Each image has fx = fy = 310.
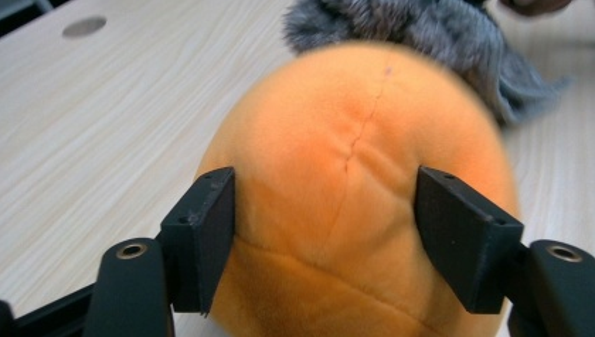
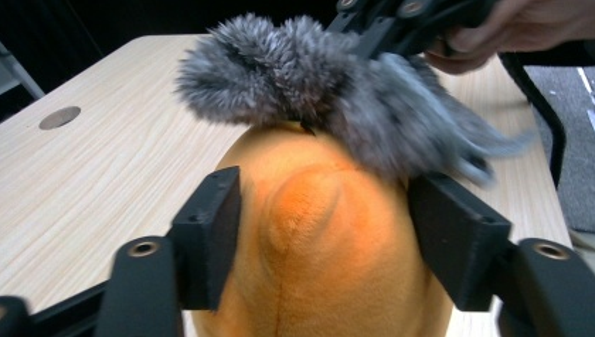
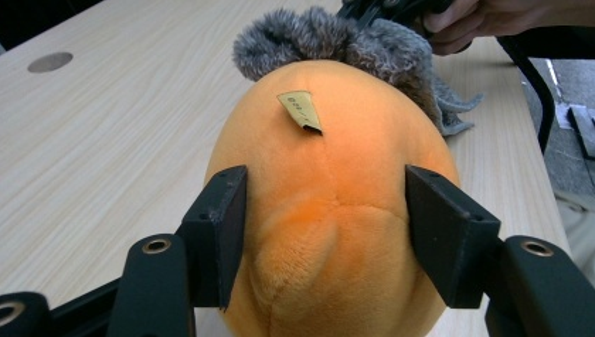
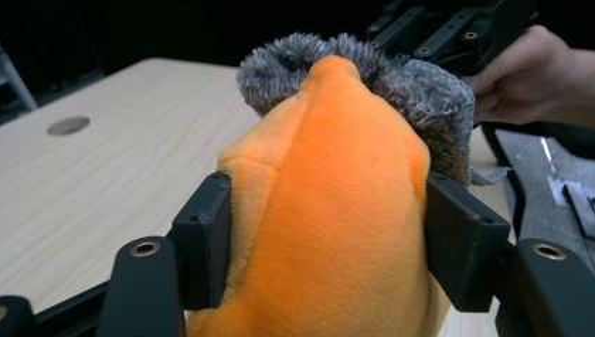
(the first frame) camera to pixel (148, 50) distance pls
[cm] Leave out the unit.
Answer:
31.2
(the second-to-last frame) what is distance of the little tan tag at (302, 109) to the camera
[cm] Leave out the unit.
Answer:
8.9
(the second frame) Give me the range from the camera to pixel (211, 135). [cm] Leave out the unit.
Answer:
31.3
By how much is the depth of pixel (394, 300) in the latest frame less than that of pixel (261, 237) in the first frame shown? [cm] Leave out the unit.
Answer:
2.2
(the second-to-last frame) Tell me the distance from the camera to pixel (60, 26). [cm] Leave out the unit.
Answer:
44.8
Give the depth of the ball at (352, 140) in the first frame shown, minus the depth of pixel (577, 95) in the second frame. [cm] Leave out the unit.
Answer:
-118.7
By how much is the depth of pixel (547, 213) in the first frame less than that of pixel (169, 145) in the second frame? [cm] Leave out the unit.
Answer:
14.5
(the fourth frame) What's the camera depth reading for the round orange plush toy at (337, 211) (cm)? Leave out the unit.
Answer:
7.3
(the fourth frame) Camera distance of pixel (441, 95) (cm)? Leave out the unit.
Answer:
12.3
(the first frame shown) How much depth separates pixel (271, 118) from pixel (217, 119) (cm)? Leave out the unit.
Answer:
13.9
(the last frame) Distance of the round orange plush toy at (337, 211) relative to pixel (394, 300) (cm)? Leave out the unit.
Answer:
2.5
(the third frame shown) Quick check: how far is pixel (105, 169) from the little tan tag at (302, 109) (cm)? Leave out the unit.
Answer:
22.0
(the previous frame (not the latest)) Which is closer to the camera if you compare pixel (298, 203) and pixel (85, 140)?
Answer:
pixel (298, 203)
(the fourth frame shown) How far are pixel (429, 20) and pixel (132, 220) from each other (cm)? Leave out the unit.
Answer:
27.7
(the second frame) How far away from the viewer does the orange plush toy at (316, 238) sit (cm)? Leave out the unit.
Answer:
7.9
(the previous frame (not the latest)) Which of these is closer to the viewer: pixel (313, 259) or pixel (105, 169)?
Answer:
pixel (313, 259)
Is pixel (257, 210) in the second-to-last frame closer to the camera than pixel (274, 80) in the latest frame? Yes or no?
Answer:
Yes.
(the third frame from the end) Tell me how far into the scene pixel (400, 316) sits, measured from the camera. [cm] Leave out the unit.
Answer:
7.9
